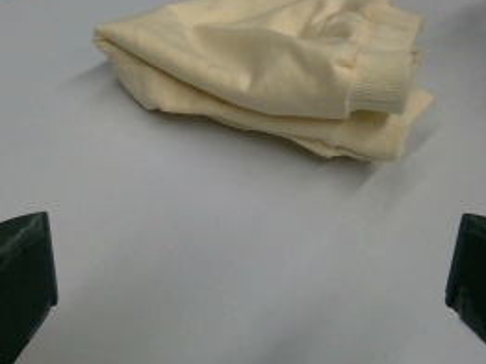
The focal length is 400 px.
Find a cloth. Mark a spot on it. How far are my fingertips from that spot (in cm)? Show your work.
Where the fingertips would meet: at (249, 227), depth ≈ 11.4 cm
Cloth: at (279, 60), depth ≈ 21.4 cm
Forward = object depth - fingertip depth = 21.4 - 11.4 = 10.0 cm
Right of the fingertips ≈ 2.4 cm
Down from the fingertips ≈ -8.2 cm
Straight-line distance = √(forward² + right² + down²) = √(10.0² + 2.4² + (-8.2)²) = 13.2 cm
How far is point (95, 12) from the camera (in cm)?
36.9
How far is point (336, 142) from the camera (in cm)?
22.5
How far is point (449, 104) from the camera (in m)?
0.297
